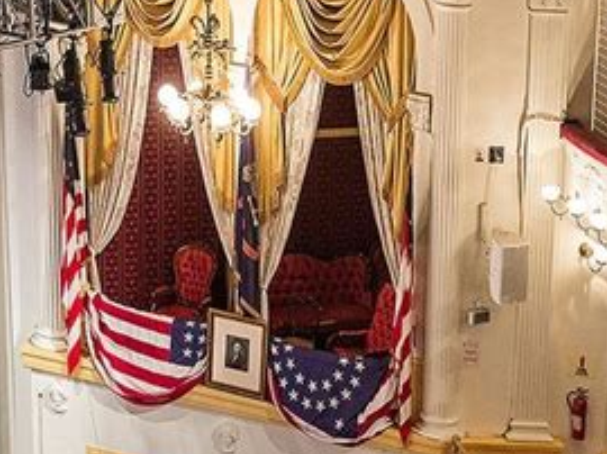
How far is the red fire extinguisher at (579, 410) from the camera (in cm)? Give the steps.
Opposite edges: (577, 386), (577, 441)
Real span ≈ 40.3 cm
Span in pixels = 441 − 386 = 55 px
Focal length ≈ 2120 px
Distance = focal length × real span / span in pixels = 2120 × 40.3 / 55 = 1553.4 cm
